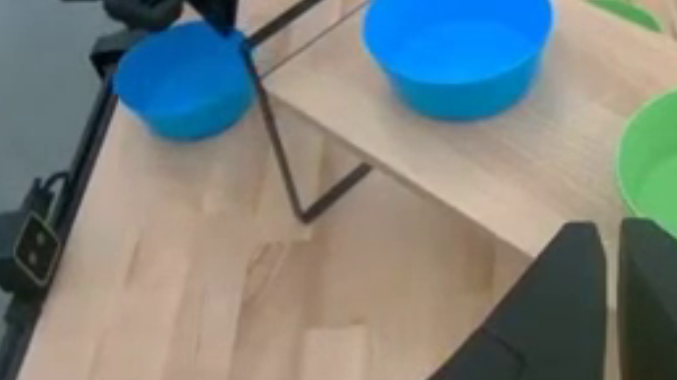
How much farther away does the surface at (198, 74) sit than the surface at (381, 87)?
24.3 cm.
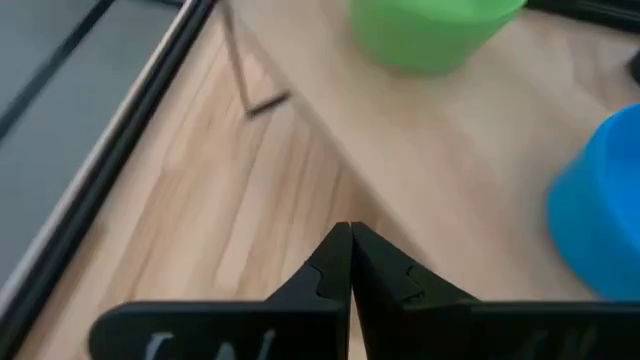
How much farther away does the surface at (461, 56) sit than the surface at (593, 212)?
6.2 cm.
